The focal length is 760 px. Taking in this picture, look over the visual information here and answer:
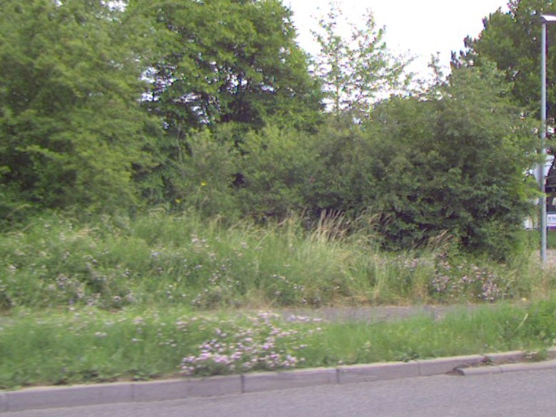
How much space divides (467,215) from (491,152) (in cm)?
143

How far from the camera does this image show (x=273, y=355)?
719 cm

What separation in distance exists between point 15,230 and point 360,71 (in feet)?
72.1

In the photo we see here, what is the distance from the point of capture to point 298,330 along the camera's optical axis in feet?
25.8

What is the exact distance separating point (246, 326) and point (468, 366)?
239cm

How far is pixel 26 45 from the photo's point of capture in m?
14.0

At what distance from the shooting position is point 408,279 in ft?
46.8

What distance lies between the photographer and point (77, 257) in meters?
11.7

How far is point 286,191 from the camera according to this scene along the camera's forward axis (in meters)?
16.4

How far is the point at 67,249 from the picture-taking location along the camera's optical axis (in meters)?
11.7

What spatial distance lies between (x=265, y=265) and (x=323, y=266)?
107 cm

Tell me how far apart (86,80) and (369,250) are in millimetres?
5944

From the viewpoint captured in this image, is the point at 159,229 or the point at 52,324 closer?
the point at 52,324

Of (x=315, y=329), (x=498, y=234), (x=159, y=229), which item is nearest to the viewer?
(x=315, y=329)

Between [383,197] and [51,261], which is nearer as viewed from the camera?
[51,261]

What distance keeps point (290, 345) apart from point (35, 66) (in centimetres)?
833

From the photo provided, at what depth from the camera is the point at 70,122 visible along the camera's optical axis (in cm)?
1307

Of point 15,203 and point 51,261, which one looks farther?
point 15,203

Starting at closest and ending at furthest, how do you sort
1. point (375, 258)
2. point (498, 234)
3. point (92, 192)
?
point (92, 192)
point (375, 258)
point (498, 234)

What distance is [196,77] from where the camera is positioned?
2596 cm

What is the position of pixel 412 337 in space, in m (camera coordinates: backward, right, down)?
(-8.35, 1.49, 1.38)

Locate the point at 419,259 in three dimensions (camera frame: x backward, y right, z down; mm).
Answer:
(-14341, 2707, 953)

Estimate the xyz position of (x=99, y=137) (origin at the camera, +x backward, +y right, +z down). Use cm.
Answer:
(-1488, -348, -133)
